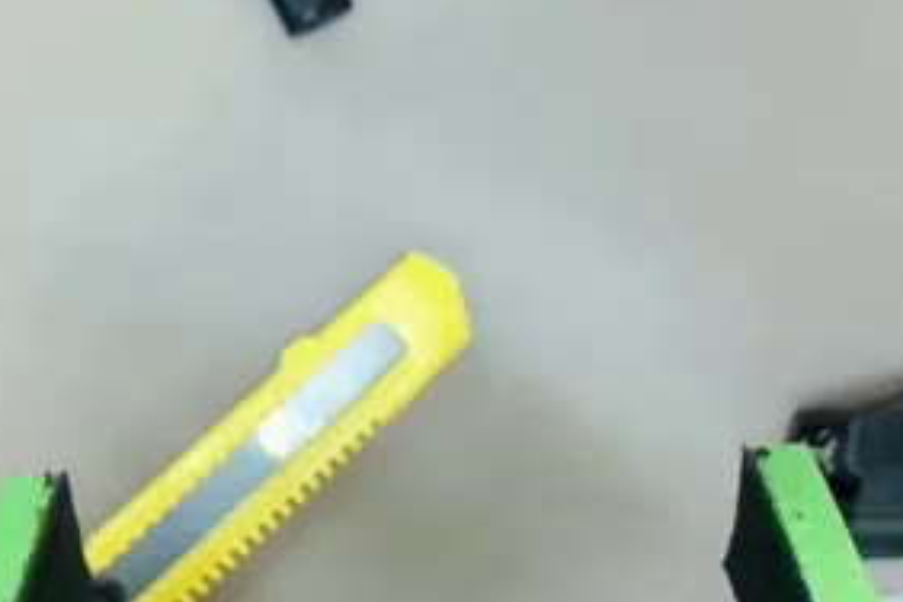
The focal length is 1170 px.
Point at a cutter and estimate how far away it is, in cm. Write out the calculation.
Location: (289, 443)
Opposite edges: (203, 436), (284, 522)
Apparent size = sqrt((284 - 203)^2 + (522 - 436)^2) = 118 px
Actual size ≈ 2.4 cm
Distance = focal length * actual size / apparent size = 1170 * 2.4 / 118 = 23.8 cm
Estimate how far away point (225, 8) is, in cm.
25.2
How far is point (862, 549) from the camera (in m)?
0.23
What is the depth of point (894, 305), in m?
0.26
